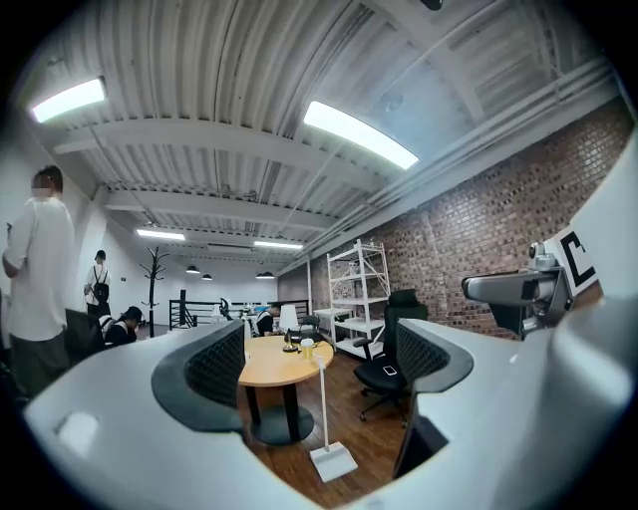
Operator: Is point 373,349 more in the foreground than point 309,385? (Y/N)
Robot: N
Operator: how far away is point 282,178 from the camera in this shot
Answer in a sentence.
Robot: It's 219 centimetres away.
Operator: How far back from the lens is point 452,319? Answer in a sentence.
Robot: It's 143 centimetres away.
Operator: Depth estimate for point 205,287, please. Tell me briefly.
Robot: 440 centimetres from the camera.
